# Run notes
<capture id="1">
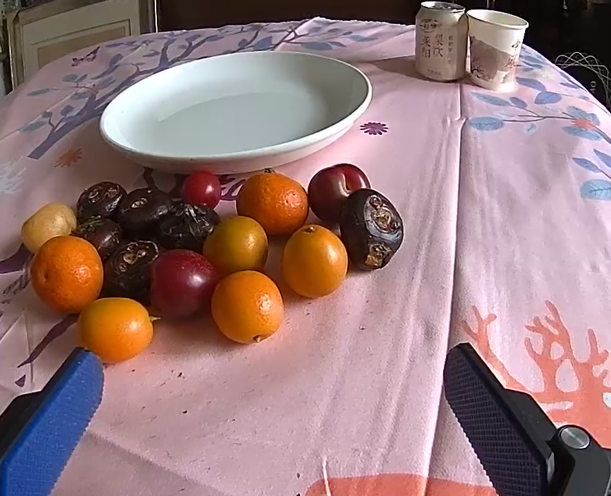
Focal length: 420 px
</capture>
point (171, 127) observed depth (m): 0.39
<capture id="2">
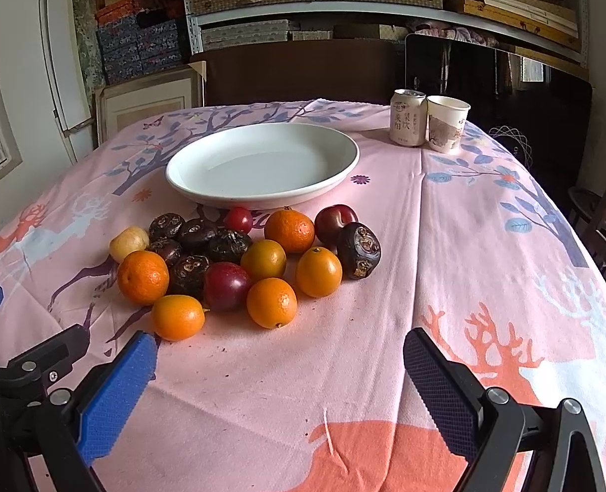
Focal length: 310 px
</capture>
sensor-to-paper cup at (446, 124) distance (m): 0.42
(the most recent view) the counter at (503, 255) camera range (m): 0.26
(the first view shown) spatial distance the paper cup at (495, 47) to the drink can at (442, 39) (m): 0.06
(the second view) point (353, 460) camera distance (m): 0.14
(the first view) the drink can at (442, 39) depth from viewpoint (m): 0.42
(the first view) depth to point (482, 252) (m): 0.25
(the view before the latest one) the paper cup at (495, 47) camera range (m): 0.40
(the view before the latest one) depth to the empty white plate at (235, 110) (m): 0.41
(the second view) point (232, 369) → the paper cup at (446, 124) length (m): 0.45
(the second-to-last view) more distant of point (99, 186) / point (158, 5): point (158, 5)
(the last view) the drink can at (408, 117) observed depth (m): 0.44
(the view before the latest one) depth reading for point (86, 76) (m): 0.56
